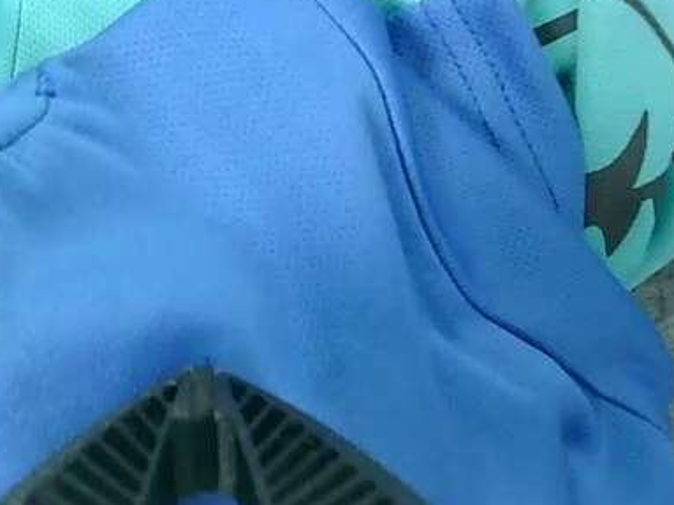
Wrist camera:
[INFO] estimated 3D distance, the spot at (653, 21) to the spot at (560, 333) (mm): 70
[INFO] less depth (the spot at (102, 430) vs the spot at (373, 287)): spot at (102, 430)
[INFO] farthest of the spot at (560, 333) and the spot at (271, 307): spot at (560, 333)
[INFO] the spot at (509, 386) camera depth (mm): 150
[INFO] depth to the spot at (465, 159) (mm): 158
